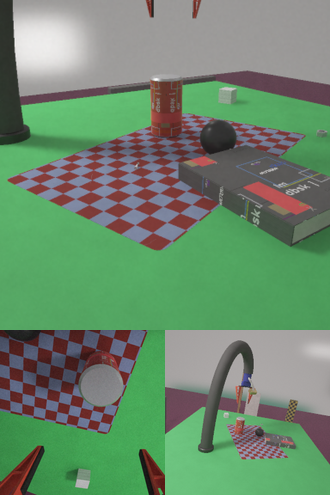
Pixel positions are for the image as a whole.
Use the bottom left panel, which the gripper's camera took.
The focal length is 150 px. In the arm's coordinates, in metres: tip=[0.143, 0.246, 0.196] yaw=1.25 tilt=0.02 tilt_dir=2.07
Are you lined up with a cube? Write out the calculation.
Cube: pixel (83, 478)
Where the gripper would land: (95, 397)
Error right in the image ≈ -0.036 m
Error up in the image ≈ -0.307 m
Image right, in the arm's axes = (cos(yaw), sin(yaw)) = (cos(1.25), sin(1.25)) = (0.315, 0.949)
Image up, in the arm's axes = (-sin(yaw), cos(yaw)) = (-0.949, 0.315)
Move = error right × image right + error up × image up = -0.036 × (0.315, 0.949) + (-0.307) × (-0.949, 0.315) = (0.280, -0.131) m
Target = tip + move = (0.143, 0.246) + (0.280, -0.131) = (0.423, 0.115) m
Distance to move = √(0.280² + (-0.131)²) = 0.309 m
Lined up (within 0.02 m)? 0.309 ≥ 0.02, so no
